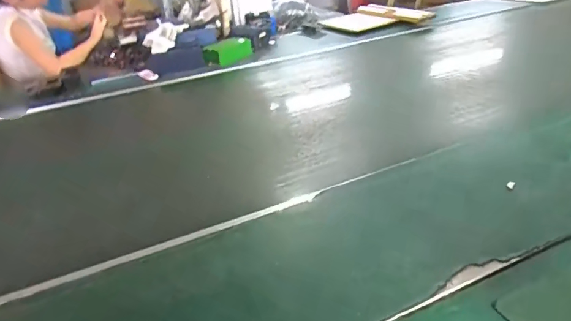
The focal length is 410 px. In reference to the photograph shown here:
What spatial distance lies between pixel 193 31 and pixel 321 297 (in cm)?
115.4

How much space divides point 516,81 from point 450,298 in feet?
6.853

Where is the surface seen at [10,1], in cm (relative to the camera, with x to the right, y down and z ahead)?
(-93.8, -54.3, 140.8)

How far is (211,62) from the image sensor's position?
1.454 meters

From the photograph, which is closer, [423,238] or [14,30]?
[423,238]

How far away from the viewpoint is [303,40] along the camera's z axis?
1.695m

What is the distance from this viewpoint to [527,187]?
72.0cm

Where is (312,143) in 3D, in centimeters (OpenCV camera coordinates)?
(6.1, -3.8, 92.9)

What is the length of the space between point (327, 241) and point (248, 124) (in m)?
0.991

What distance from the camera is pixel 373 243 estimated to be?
2.146 ft

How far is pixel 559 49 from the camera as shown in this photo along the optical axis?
2.111m

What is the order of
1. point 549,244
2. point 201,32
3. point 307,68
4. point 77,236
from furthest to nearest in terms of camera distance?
point 307,68 > point 201,32 > point 77,236 > point 549,244

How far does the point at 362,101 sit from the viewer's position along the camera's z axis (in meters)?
1.977

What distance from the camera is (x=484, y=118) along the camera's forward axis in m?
0.956

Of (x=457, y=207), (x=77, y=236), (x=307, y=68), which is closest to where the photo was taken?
(x=457, y=207)

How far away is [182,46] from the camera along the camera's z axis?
1.464 meters

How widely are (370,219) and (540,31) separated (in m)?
1.953

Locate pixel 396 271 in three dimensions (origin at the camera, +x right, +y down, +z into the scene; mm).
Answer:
(168, 169, 627)

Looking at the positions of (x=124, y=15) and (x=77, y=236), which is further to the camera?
(x=124, y=15)

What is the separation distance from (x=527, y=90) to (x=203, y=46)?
179.9 centimetres

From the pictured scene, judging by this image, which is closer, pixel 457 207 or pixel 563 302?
pixel 563 302

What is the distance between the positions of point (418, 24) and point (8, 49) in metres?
1.658

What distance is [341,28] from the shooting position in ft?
5.976
